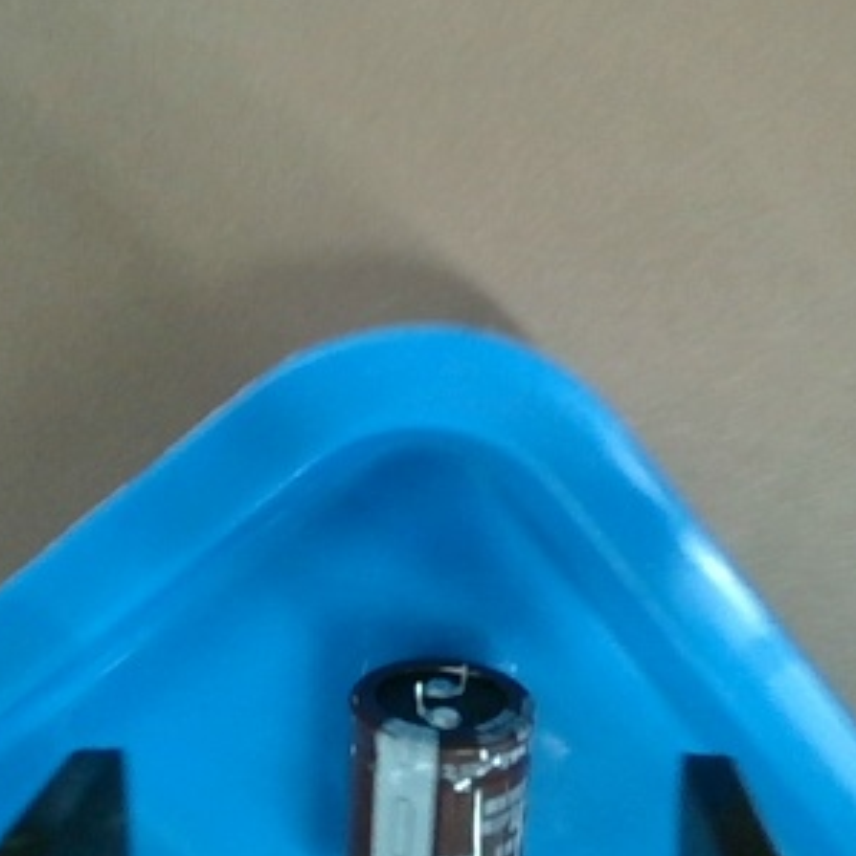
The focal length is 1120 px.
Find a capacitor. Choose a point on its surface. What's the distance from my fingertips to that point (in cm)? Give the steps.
Where the fingertips would meet: at (401, 829), depth: about 16.4 cm
Capacitor: at (438, 828), depth: about 17.5 cm
Forward = object depth - fingertip depth = 17.5 - 16.4 = 1.1 cm
Right of the fingertips: about 0.5 cm
Down from the fingertips: about 0.4 cm
Distance = sqrt(forward^2 + right^2 + down^2) = sqrt(1.1^2 + 0.5^2 + 0.4^2) = 1.3 cm
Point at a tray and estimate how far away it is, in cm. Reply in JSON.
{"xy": [492, 397], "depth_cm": 15.3}
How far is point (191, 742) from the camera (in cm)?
19.6
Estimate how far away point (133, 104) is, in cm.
17.4
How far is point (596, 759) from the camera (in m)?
0.20
